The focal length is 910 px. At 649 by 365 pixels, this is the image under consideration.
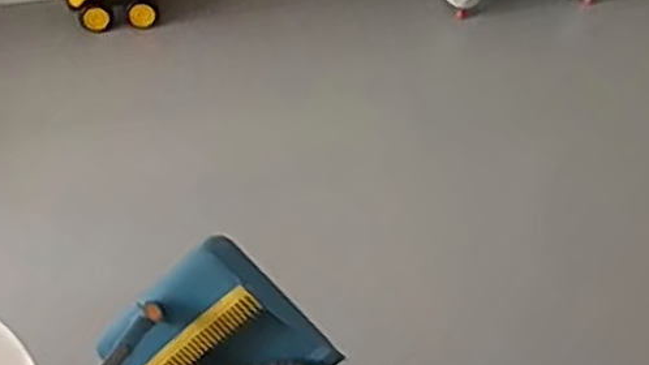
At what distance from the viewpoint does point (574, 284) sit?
223.2 centimetres

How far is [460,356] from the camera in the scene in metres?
2.070

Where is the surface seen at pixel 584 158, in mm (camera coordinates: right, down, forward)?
(646, -57, 2327)

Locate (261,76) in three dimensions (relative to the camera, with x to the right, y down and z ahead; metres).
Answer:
(-0.158, -0.263, 2.274)

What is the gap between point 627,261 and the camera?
2288 millimetres

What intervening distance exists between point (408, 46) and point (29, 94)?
3.144 ft

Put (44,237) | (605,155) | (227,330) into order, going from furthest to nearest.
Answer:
(605,155)
(44,237)
(227,330)

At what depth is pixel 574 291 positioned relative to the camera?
7.339ft

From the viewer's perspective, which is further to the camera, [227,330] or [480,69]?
[480,69]

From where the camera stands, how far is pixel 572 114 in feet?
7.690

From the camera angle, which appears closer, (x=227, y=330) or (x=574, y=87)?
(x=227, y=330)

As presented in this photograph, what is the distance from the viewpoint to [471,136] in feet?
7.656

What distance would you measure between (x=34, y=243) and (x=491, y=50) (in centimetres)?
123.5

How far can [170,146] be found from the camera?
2.191 meters

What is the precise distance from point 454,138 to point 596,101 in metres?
0.360

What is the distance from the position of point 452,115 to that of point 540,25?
0.313 metres

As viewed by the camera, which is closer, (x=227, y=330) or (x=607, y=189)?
(x=227, y=330)

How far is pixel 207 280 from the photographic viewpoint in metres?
1.083

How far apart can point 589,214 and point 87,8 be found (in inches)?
52.84

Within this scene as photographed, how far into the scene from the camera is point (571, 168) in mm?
2324

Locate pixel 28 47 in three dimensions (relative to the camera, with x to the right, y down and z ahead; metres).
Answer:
(-0.726, -0.330, 2.202)

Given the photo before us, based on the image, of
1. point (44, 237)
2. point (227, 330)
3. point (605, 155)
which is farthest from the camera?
point (605, 155)

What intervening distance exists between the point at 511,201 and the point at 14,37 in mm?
1287
